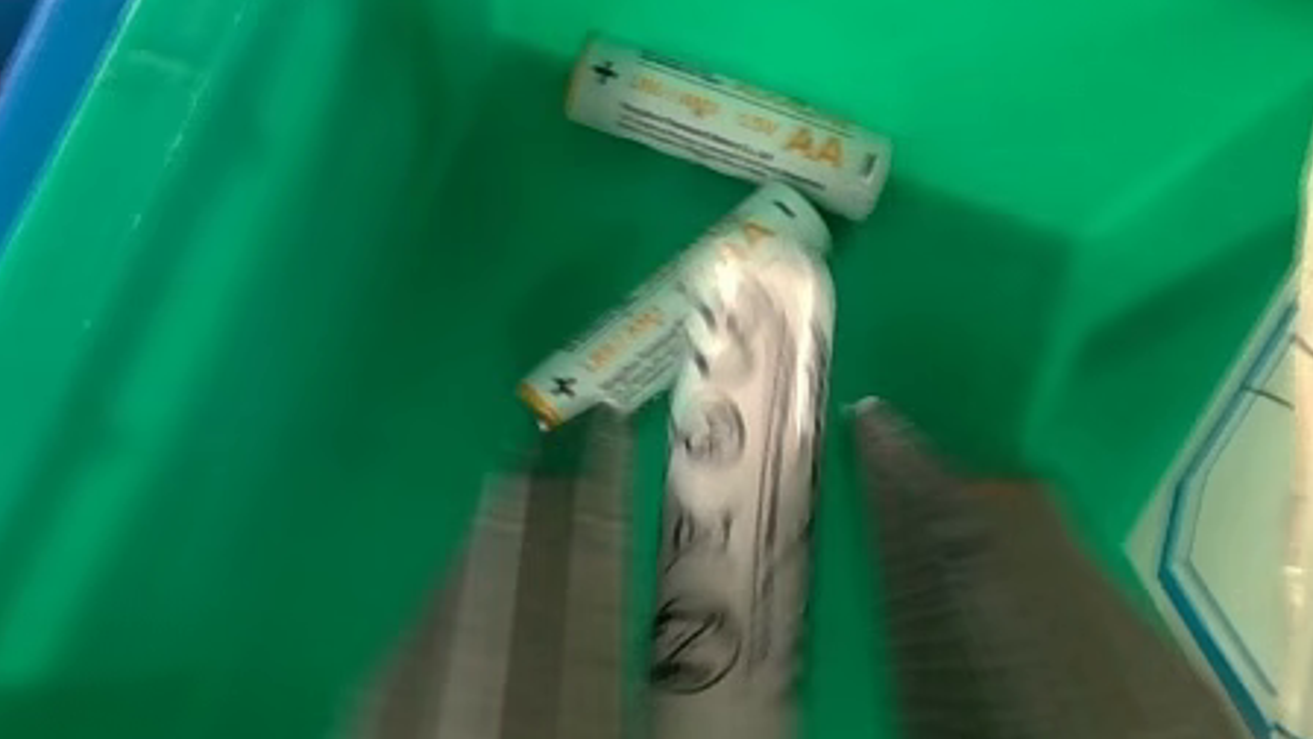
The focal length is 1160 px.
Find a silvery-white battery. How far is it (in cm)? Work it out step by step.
Location: (634, 92)
Opposite edges: (576, 73), (883, 180)
Size in pixels = sqrt((883 - 576)**2 + (180 - 73)**2) = 325 px
Real size ~ 5.1 cm
Distance from the camera = focal length * real size / size in pixels = 1160 * 5.1 / 325 = 18.2 cm
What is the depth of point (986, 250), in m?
0.188
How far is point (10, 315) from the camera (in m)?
0.096
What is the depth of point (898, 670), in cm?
8.3
